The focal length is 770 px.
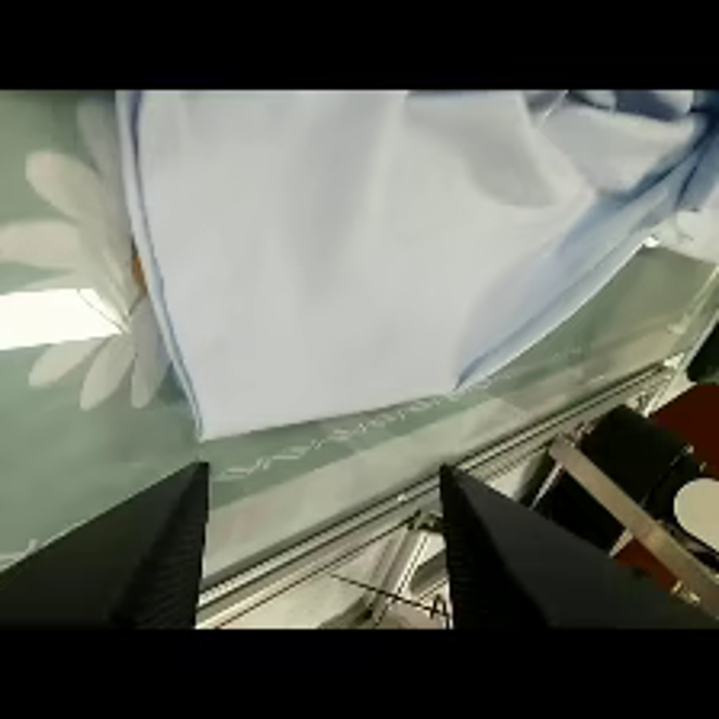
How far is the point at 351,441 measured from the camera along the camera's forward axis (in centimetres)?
39.9

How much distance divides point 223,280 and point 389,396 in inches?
5.34

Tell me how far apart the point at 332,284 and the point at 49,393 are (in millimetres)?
123

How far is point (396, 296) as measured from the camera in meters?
0.352

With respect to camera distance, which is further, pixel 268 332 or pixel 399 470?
pixel 399 470

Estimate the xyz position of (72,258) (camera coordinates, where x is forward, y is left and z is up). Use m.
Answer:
(0.216, 0.074, 0.032)

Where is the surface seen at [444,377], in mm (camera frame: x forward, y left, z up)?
(403, -57, -3)

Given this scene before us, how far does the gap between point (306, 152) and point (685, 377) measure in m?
0.836

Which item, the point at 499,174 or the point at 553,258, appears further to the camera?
the point at 553,258

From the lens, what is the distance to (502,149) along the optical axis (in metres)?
0.352

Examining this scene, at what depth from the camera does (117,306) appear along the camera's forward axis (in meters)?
0.237

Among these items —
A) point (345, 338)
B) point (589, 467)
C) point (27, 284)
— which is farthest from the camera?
point (589, 467)

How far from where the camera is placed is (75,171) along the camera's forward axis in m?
0.203

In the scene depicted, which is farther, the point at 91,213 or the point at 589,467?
the point at 589,467

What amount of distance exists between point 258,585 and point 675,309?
534 millimetres

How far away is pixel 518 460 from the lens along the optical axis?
2.027 feet

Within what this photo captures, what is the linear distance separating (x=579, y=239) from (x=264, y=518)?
246 millimetres

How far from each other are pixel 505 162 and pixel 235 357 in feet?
0.540

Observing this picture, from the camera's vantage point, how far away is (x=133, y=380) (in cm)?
25.9

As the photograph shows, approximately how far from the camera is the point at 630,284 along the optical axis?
0.599 m

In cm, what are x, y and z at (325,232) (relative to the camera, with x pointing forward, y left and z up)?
(29.2, 0.3, 5.3)

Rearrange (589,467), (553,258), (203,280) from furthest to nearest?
(589,467) > (553,258) > (203,280)

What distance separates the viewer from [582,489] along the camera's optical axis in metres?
0.706
